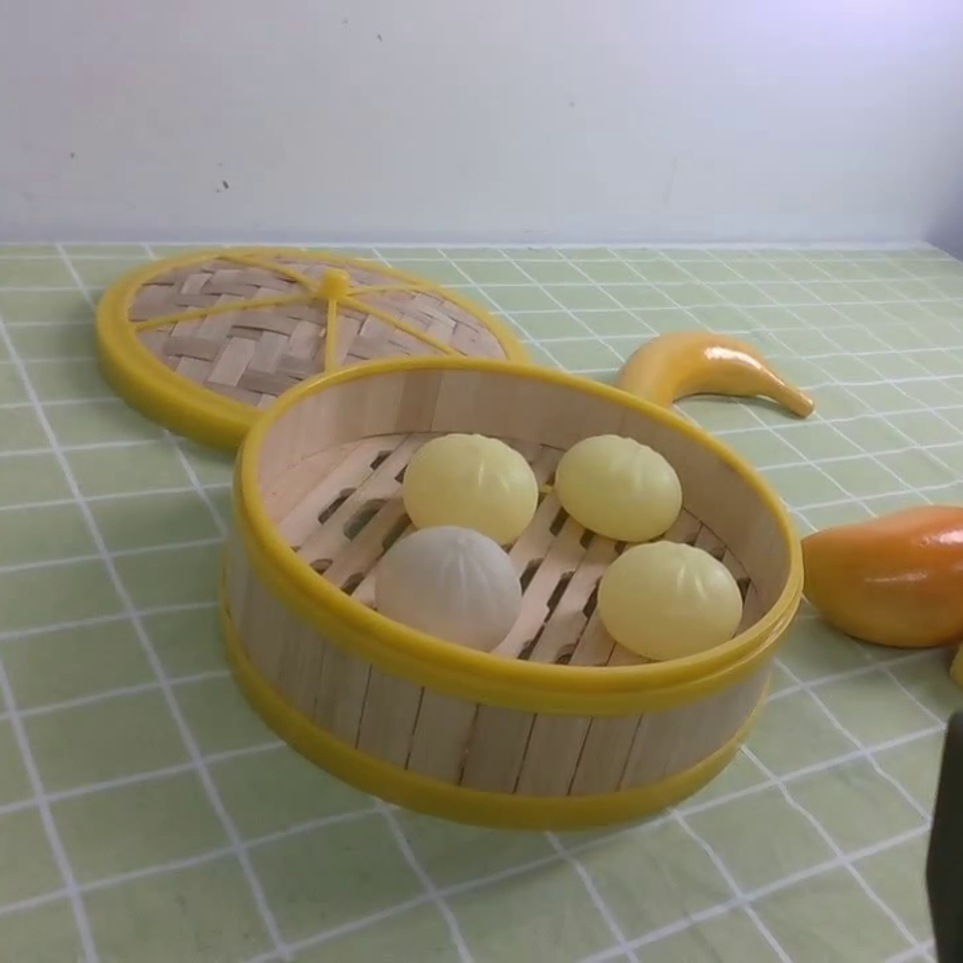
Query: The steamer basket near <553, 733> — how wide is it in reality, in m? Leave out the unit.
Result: 0.197
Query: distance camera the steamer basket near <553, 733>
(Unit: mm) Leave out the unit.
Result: 384
